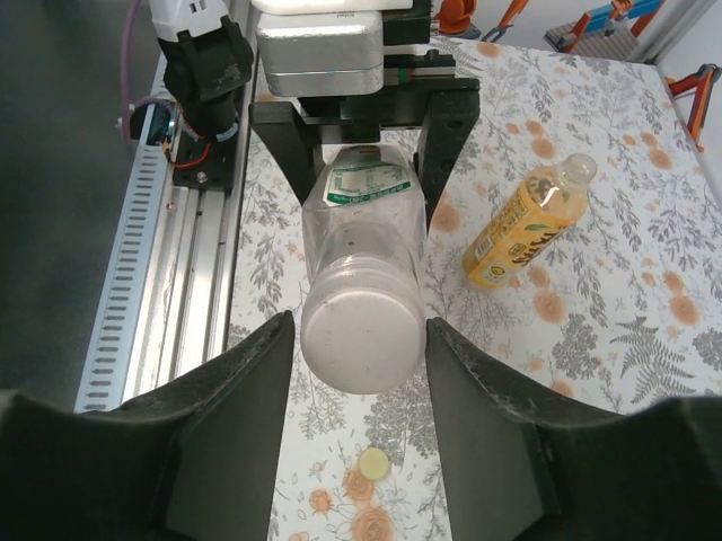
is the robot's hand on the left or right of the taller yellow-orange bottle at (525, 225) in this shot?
Left.
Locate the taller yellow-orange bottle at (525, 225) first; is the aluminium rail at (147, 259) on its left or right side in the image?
Left.
